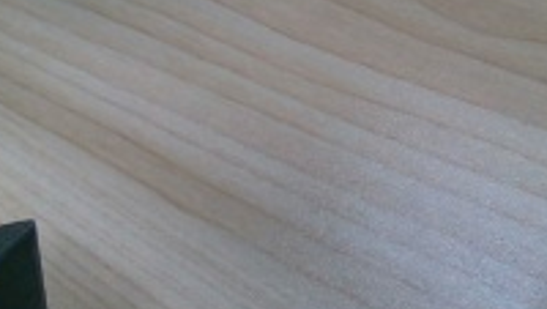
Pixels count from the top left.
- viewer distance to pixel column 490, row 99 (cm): 12
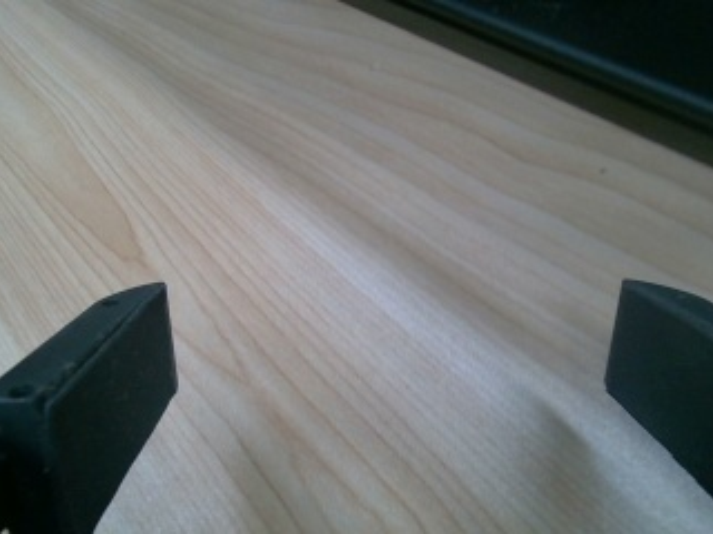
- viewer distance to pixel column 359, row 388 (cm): 12
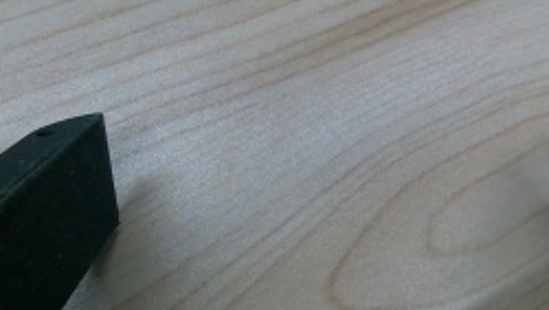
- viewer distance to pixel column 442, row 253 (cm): 9
